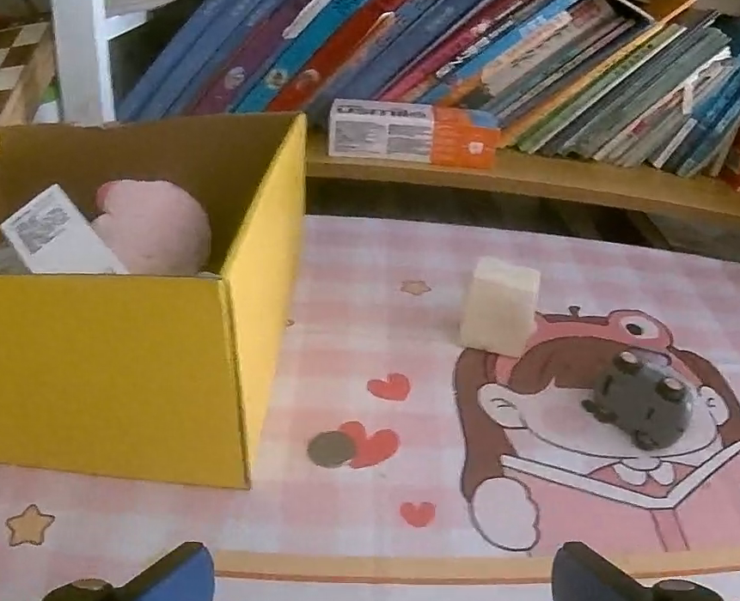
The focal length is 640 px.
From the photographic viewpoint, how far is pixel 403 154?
55.3cm

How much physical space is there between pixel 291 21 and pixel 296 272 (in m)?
0.259

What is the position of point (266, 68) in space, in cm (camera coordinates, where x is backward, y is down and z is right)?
(-56.8, -21.9, -9.5)

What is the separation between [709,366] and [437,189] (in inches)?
12.83

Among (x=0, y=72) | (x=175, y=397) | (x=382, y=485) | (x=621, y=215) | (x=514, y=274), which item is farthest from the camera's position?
(x=621, y=215)

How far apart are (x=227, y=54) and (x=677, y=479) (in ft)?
1.673

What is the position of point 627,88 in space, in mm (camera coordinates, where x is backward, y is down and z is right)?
(-565, -214, 245)

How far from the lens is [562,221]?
0.745 metres

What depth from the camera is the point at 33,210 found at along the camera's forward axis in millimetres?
323

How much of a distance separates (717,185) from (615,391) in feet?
1.301

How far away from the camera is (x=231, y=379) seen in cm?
25.9

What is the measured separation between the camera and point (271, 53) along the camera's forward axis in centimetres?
56.0

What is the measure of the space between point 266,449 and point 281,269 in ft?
0.356

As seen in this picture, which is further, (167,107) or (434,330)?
(167,107)

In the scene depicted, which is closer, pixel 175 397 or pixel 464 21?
pixel 175 397

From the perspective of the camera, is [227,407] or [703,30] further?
[703,30]

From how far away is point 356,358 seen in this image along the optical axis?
0.389m

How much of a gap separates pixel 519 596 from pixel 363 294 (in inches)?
9.70

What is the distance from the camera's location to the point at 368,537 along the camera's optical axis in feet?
0.915

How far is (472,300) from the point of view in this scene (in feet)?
1.271

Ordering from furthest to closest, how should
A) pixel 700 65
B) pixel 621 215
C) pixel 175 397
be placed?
1. pixel 621 215
2. pixel 700 65
3. pixel 175 397

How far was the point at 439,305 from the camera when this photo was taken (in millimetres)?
445

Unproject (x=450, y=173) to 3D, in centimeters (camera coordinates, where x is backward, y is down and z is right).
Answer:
(-55.0, -11.2, 6.9)
